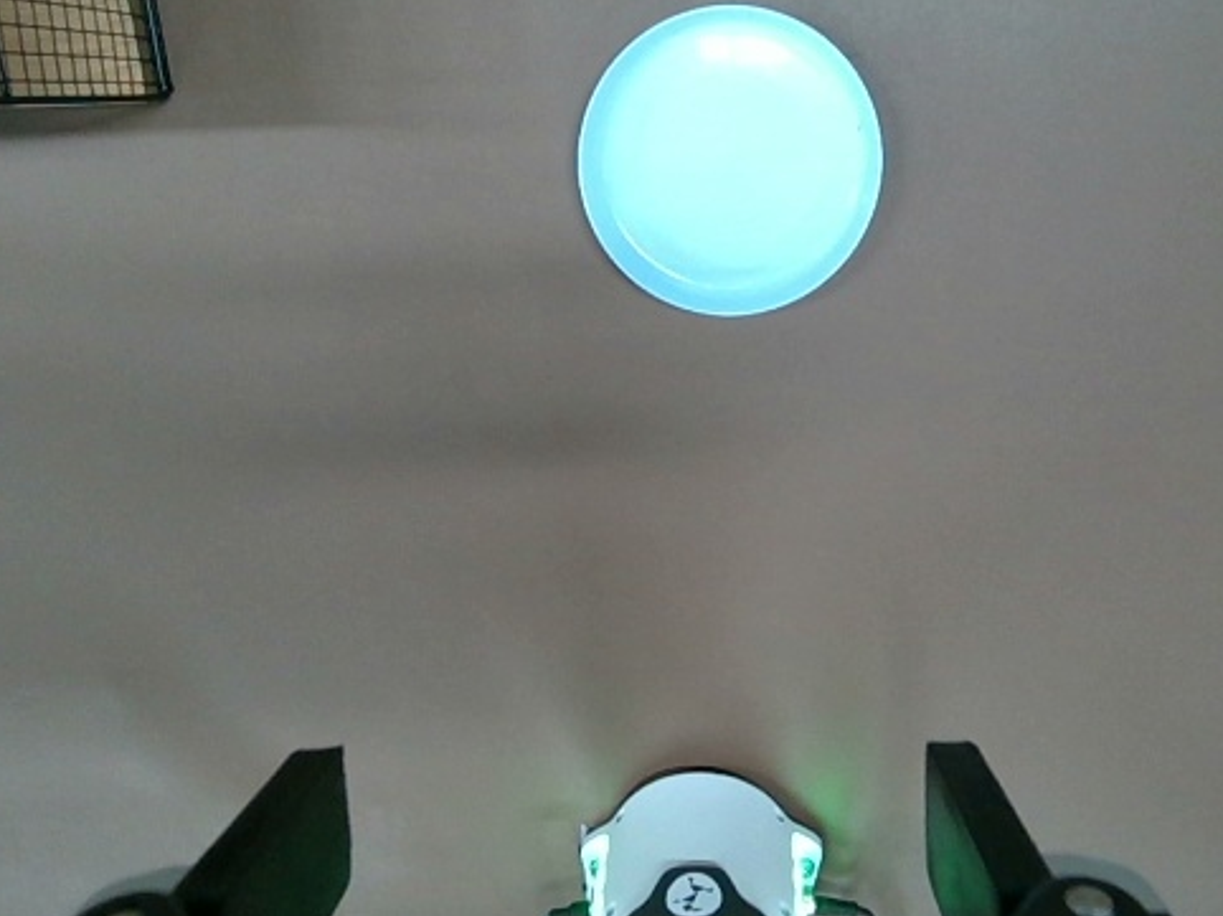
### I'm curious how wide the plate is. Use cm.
18.6

